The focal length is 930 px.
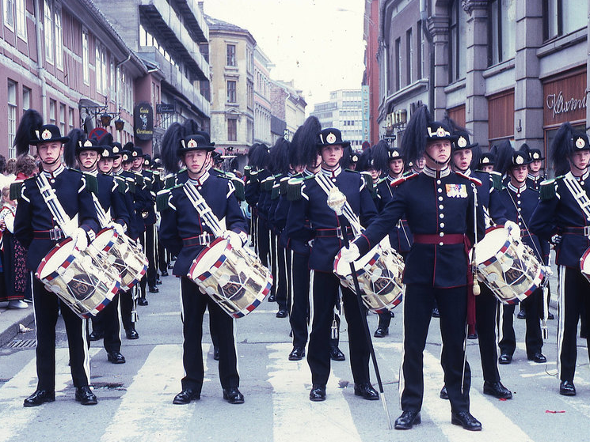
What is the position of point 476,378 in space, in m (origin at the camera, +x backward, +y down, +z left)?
(-8.67, 1.47, -1.70)

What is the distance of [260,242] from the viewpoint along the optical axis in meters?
15.9

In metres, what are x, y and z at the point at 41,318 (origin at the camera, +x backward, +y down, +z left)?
(-7.87, 0.81, 2.11)

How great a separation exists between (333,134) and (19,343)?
4.99 metres

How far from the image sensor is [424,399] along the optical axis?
25.8ft

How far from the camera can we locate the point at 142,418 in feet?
24.0

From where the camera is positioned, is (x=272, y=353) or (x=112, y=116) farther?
(x=112, y=116)

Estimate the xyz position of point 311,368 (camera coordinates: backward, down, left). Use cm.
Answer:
(-806, 127, -14)

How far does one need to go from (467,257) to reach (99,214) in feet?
10.7

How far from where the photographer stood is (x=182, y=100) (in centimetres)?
6180

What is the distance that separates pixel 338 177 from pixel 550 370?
9.48 feet

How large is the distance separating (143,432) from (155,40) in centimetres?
4771

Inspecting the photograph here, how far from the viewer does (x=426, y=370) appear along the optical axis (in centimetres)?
902

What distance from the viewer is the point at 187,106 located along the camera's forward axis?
65088 millimetres

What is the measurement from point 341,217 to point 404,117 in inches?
1188

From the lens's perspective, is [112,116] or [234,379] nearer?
[234,379]

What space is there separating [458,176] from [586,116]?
12647 mm

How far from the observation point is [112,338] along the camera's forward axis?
9779 millimetres

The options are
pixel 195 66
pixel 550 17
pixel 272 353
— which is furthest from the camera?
pixel 195 66

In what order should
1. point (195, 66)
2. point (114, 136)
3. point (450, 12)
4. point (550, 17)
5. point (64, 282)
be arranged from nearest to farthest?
point (64, 282), point (550, 17), point (450, 12), point (114, 136), point (195, 66)

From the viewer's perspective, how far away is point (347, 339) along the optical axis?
37.0ft

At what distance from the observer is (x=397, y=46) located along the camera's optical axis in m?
44.1

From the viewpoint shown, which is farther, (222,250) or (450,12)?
(450,12)
